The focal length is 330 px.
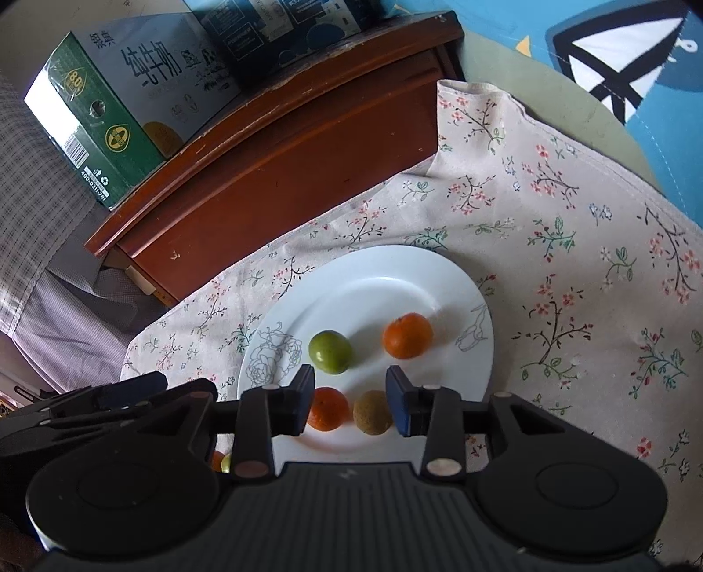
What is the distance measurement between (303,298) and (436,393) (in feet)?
0.71

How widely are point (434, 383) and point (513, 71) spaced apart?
0.772ft

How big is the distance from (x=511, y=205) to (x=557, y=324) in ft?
0.40

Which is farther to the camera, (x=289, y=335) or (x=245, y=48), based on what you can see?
(x=245, y=48)

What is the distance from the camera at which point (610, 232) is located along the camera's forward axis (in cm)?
15.4

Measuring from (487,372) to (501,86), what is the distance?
228mm

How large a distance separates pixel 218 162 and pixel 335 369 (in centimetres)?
23.4

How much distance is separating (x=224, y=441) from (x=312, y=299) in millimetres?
148

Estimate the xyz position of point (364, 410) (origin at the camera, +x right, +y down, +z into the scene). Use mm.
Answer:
(10, 67, 184)

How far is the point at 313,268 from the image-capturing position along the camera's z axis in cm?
32.0

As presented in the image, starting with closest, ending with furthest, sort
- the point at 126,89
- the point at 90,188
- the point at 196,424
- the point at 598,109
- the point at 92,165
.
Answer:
the point at 196,424 → the point at 598,109 → the point at 126,89 → the point at 92,165 → the point at 90,188

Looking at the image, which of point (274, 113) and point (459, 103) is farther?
point (274, 113)

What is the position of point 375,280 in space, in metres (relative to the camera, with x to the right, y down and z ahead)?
(0.023, -0.013, 0.274)

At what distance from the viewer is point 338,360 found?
22.4 centimetres

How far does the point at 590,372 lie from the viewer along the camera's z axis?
0.15 m

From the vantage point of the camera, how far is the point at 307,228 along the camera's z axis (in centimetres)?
36.7

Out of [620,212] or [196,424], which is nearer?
[196,424]

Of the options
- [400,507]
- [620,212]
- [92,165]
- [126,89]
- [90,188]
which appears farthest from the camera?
[90,188]

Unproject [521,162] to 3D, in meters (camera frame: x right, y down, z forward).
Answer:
(0.141, -0.108, 0.221)

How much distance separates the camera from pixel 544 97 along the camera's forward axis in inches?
6.42

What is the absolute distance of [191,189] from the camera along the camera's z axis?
310mm

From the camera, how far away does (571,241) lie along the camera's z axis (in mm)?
201

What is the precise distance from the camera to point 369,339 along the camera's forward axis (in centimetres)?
24.4
